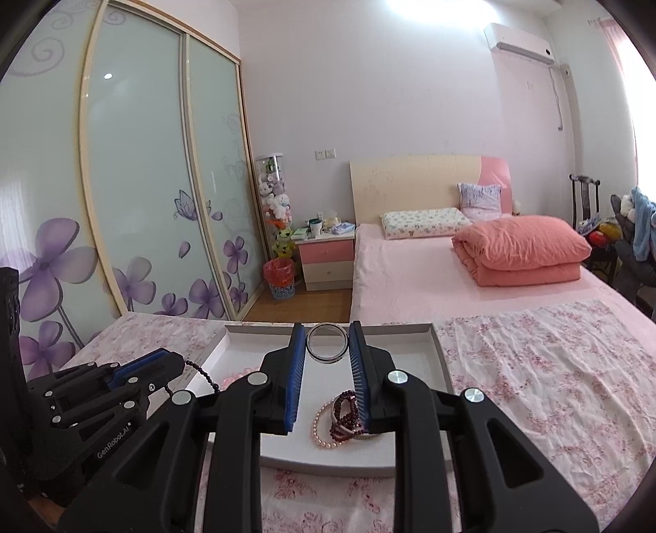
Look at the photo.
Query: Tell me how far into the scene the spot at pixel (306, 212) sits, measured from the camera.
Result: About 2.24 m
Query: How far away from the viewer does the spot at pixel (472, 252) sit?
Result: About 1.11 m
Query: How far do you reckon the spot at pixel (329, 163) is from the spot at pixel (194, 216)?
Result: About 1.21 m
